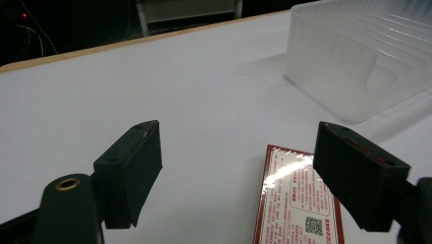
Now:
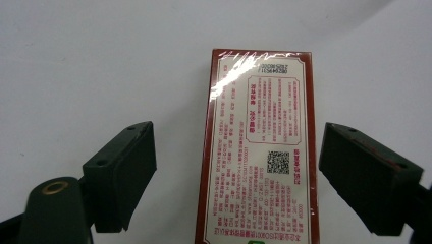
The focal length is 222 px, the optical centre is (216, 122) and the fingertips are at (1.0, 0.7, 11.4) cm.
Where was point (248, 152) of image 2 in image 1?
[291, 214]
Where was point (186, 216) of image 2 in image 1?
out of view
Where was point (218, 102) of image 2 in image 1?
[270, 177]
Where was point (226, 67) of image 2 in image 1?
[276, 156]
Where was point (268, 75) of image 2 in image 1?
[305, 166]
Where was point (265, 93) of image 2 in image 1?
[303, 177]
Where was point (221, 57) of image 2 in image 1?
[273, 150]
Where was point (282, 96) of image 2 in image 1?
[315, 181]
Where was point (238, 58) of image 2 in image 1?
[285, 153]
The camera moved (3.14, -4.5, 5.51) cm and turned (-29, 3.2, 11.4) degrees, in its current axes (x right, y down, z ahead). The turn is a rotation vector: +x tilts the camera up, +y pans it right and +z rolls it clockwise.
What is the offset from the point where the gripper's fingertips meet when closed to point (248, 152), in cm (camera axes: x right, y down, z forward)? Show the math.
Same point in image 1: (291, 214)
Lens distortion: small
Without the rotation = (291, 214) rotated by (29, -3.2, -11.4) degrees = (278, 83)
Shift in y = 83 - 152 = -69 px
Pixels from centre = 83 - 122 = -39 px
Depth = (focal length * move down - pixels from centre * move ahead) / shift = (222 * (-4.5) - (-39) * 5.51) / (-69) = (-999 - (-214.89)) / (-69) = -784.11 / (-69) = 11.4 cm
Right of the camera = (x - centre x) * depth / focal length = (248 - 216) * 11.4 / 222 = 1.6 cm
Down from the camera = (y - centre y) * depth / focal length = (152 - 122) * 11.4 / 222 = 1.5 cm
From the fingertips = (right, down, depth) - fingertips = (1.6, 1.5, 11.4) - (1.0, 0.7, 11.4) = (0.6, 0.8, 0.0) cm
Would the fingertips close on that exact spot? yes
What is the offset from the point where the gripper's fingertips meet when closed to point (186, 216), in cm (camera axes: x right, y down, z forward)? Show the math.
Same point in image 1: out of view, so can't triangulate
Estimated depth ~ 13.2 cm
Right of the camera = (x - centre x) * depth / focal length = (186 - 216) * 13.2 / 222 = -1.8 cm
Down from the camera = (y - centre y) * depth / focal length = (216 - 122) * 13.2 / 222 = 5.6 cm
From the fingertips = (right, down, depth) - fingertips = (-1.8, 5.6, 13.2) - (1.0, 0.7, 11.4) = (-2.8, 4.9, 1.8) cm
Would the fingertips close on that exact spot? no
